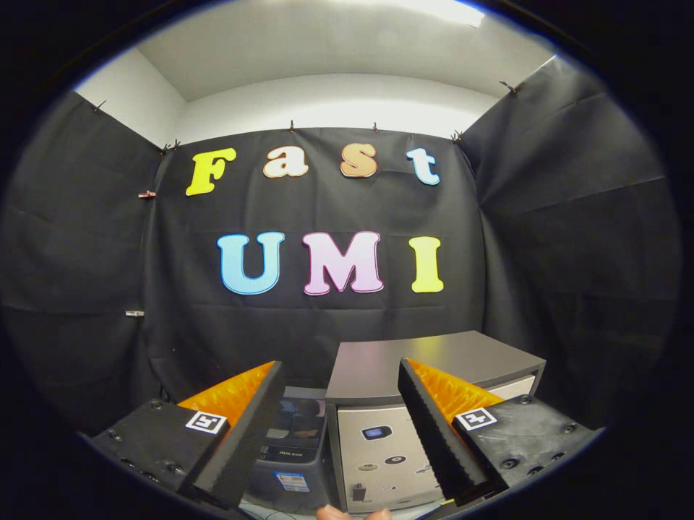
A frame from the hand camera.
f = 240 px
Not the pixel distance, the real one: how far is the dark bin at (296, 440) from pixel (184, 150)? [inches] Reply in plain English.
Between the dark bin at (296, 440) and pixel (184, 150), the distance is 66.9 in.
Along the viewing direction, how far away is the dark bin at (296, 440)? [inches] Reply in plain English.
Looking through the camera, the dark bin at (296, 440) is about 15.2 in away.
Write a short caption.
A gripper faces a grey cabinet beneath bright letters on a black backdrop.
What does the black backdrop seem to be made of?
It seems to be made of fabric, hung up with clips.
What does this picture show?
A fisheye view past two black and orange gripper jaws shows a grey cabinet and a dark container in front of black curtains with colourful letters spelling "Fast UMI".
Which is further off, pixel (176, 362) or pixel (228, 155)? Reply in plain English.
Measured from the camera, the farther of pixel (176, 362) and pixel (228, 155) is pixel (228, 155).
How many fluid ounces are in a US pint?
16 fluid ounces
